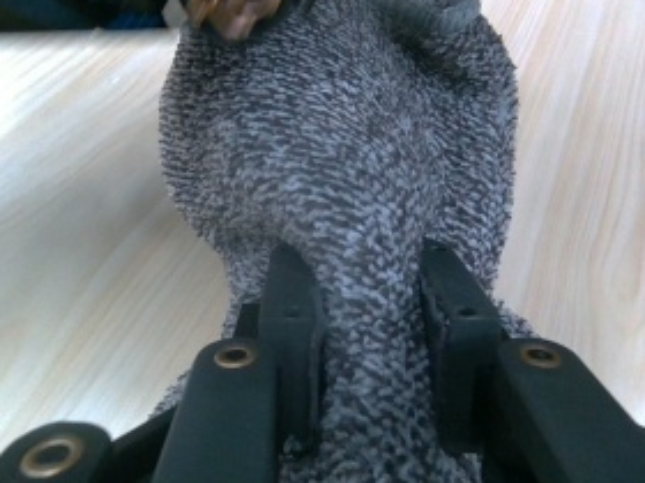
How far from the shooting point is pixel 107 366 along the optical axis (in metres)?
0.138

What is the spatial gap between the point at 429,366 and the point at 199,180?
0.055m

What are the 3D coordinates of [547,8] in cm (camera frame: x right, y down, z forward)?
(12.4, -13.0, 27.9)

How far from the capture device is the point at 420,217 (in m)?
0.088

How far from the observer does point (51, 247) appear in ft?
0.503

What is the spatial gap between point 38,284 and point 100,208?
0.103 ft

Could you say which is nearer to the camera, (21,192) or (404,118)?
(404,118)

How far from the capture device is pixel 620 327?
0.176 m

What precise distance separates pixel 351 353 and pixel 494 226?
47 millimetres

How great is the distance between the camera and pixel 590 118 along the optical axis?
0.769 ft

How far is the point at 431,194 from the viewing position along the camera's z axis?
94 millimetres

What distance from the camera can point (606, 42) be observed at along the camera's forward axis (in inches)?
10.69

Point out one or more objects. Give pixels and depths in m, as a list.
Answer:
- grey knitted sock (346,166): 0.083 m

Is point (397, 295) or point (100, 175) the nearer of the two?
point (397, 295)

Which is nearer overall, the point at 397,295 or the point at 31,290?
the point at 397,295

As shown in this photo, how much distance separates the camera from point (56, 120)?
0.179 metres

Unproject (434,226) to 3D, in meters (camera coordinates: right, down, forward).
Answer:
(0.021, -0.003, 0.094)

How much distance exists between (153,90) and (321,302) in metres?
0.155
